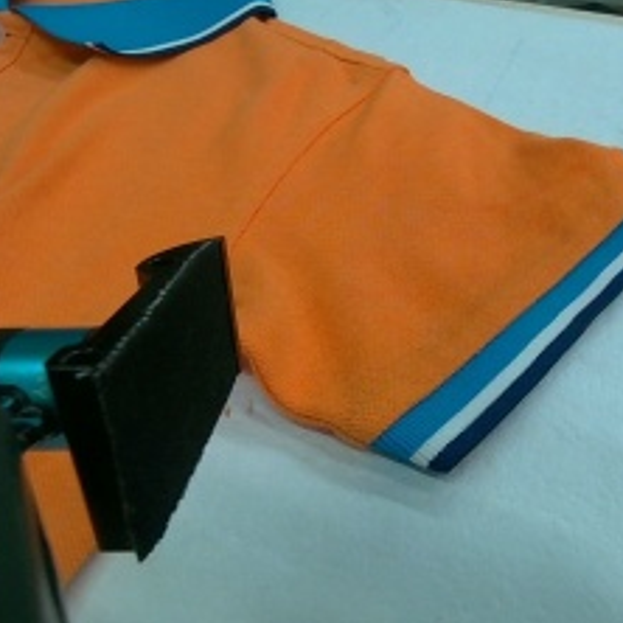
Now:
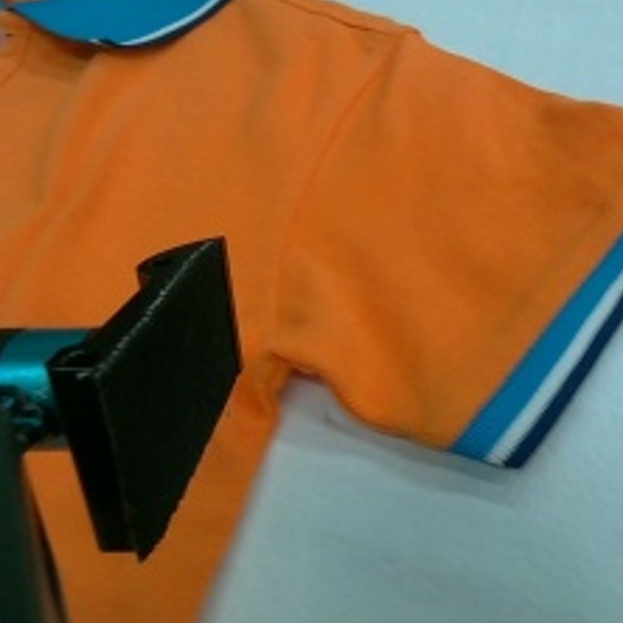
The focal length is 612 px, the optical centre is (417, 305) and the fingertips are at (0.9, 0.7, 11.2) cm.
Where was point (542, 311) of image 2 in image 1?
[493, 321]
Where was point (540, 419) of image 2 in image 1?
[474, 423]
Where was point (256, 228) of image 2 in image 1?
[213, 223]
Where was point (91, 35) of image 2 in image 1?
[88, 39]
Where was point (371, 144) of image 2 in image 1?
[344, 160]
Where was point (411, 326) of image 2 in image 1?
[354, 324]
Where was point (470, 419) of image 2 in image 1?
[400, 416]
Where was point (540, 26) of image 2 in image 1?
[527, 80]
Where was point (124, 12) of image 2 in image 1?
[128, 26]
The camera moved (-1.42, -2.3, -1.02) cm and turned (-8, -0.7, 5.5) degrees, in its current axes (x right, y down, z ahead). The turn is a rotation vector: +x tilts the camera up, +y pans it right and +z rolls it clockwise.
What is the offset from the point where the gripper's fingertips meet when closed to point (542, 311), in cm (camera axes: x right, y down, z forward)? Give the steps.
Match in image 1: (493, 321)
Lens distortion: small
Corrected for the turn = (493, 321) rotated by (8, 0.7, -5.5) degrees = (498, 228)
Shift in y = 228 - 311 = -83 px
Pixels from centre = 228 - 305 = -77 px
Depth = (focal length * move down - pixels from centre * move ahead) / shift = (612 * (-2.3) - (-77) * (-1.02)) / (-83) = (-1407.6 - 78.54) / (-83) = -1486.14 / (-83) = 17.9 cm
Right of the camera = (x - centre x) * depth / focal length = (542 - 417) * 17.9 / 612 = 3.7 cm
Down from the camera = (y - centre y) * depth / focal length = (311 - 305) * 17.9 / 612 = 0.2 cm
Offset = (right, down, depth) - fingertips = (3.7, 0.2, 17.9) - (0.9, 0.7, 11.2) = (2.8, -0.5, 6.7) cm
Is that point where the fingertips would close? no
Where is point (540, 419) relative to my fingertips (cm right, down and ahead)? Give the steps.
Match in image 1: (474, 423)
Lens distortion: small
Corrected for the turn = (474, 423) rotated by (8, 0.7, -5.5) degrees = (487, 330)
Shift in y = 330 - 419 = -89 px
Pixels from centre = 330 - 305 = 25 px
Depth = (focal length * move down - pixels from centre * move ahead) / shift = (612 * (-2.3) - 25 * (-1.02)) / (-89) = (-1407.6 - (-25.5)) / (-89) = -1382.1 / (-89) = 15.5 cm
Right of the camera = (x - centre x) * depth / focal length = (540 - 417) * 15.5 / 612 = 3.1 cm
Down from the camera = (y - centre y) * depth / focal length = (419 - 305) * 15.5 / 612 = 2.9 cm
Offset = (right, down, depth) - fingertips = (3.1, 2.9, 15.5) - (0.9, 0.7, 11.2) = (2.2, 2.2, 4.3) cm
Is that point where the fingertips would close? no
